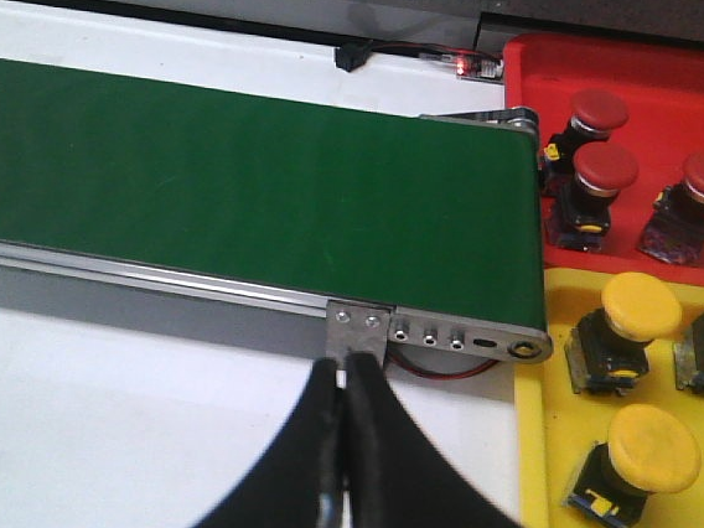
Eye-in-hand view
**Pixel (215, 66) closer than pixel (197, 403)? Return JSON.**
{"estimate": false}

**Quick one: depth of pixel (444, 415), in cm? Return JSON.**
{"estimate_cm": 35.0}

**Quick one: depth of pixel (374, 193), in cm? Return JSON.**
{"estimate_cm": 35.4}

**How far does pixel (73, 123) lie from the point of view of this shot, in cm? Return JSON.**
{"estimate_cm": 37.9}

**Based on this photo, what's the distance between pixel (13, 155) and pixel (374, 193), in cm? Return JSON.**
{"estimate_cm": 21.7}

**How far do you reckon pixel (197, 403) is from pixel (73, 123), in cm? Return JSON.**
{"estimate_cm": 19.1}

